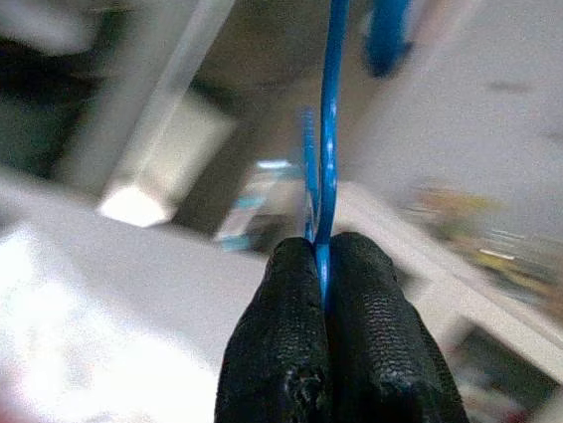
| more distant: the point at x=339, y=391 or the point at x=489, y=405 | the point at x=489, y=405 |
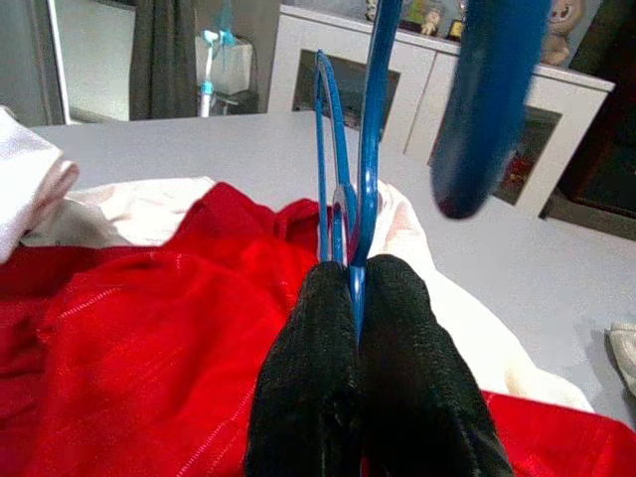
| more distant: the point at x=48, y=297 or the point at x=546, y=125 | the point at x=546, y=125 |
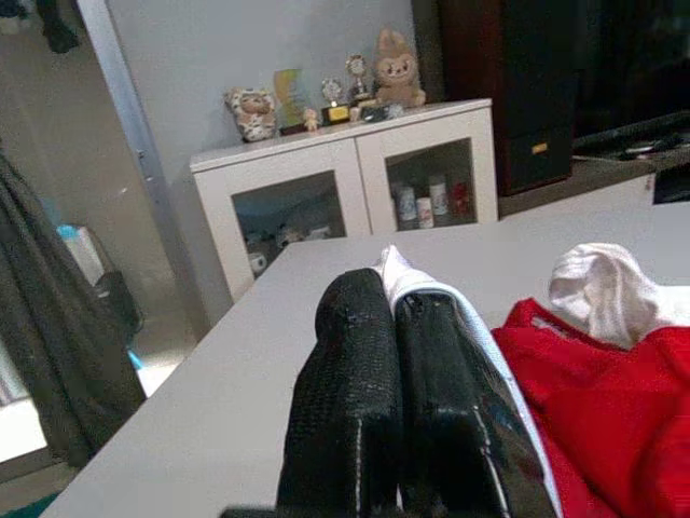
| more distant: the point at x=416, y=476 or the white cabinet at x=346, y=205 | the white cabinet at x=346, y=205 |
